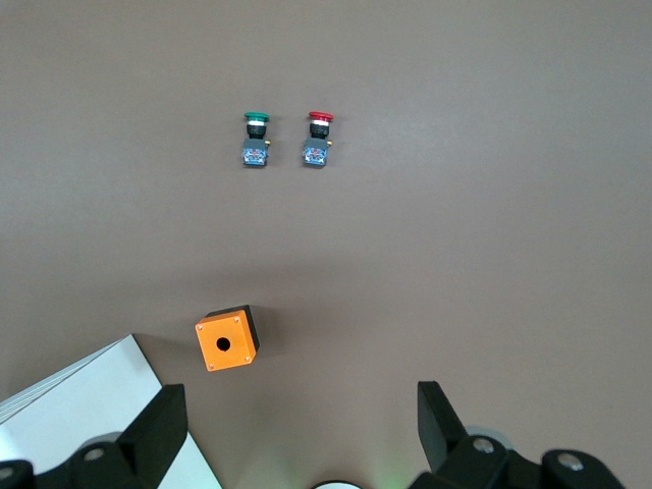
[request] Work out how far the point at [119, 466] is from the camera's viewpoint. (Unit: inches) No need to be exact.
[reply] 4 inches from the camera.
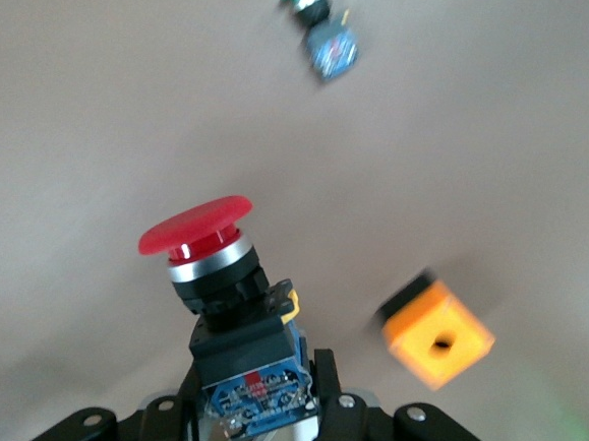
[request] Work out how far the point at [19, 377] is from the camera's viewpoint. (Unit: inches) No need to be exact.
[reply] 18 inches from the camera.
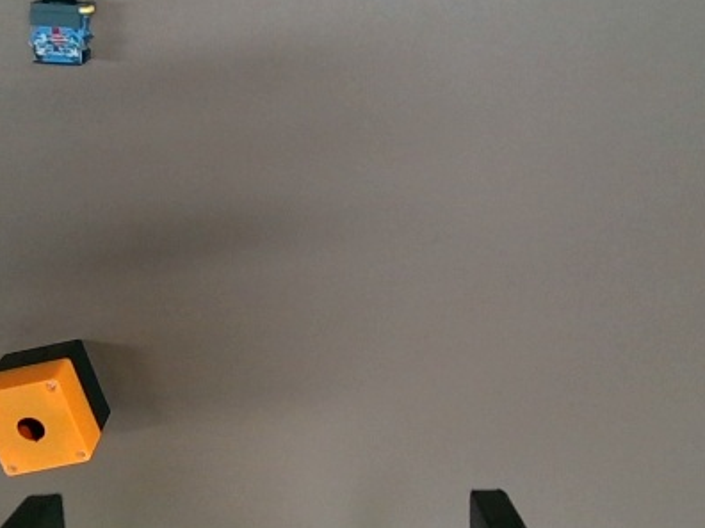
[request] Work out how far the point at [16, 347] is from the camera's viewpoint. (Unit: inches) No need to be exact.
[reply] 22 inches from the camera.
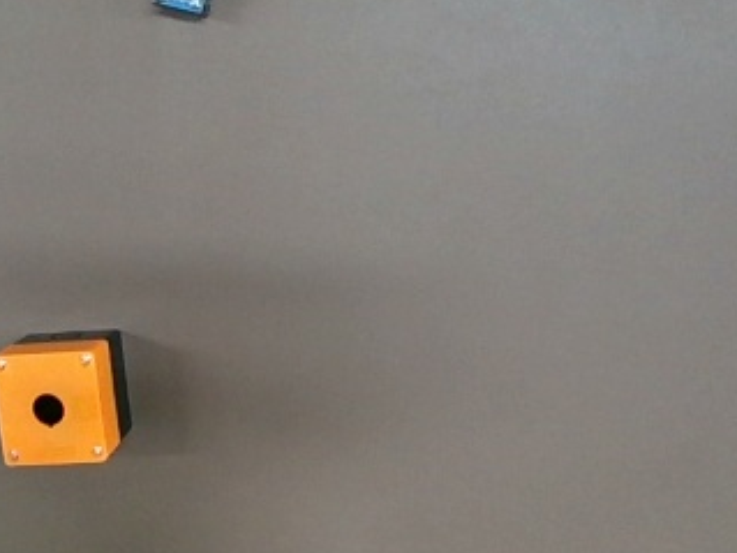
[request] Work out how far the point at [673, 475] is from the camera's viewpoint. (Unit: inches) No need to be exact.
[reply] 26 inches from the camera.
